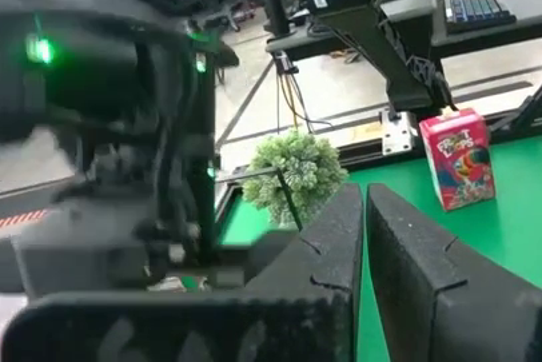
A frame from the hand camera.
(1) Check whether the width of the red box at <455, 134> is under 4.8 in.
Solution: yes
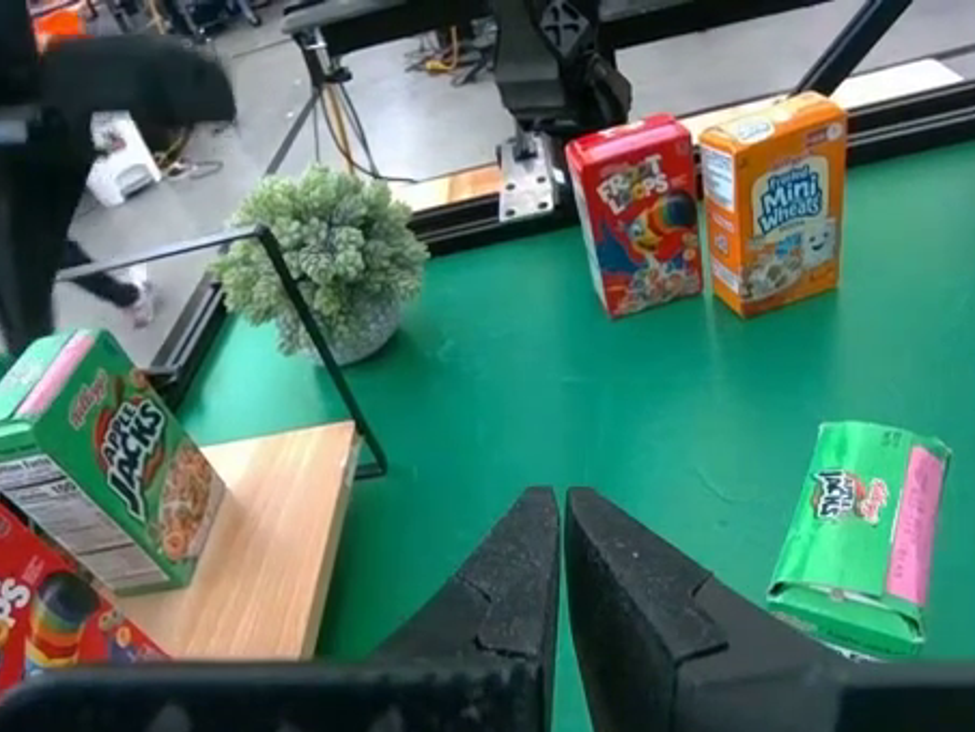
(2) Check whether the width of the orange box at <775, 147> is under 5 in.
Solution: yes
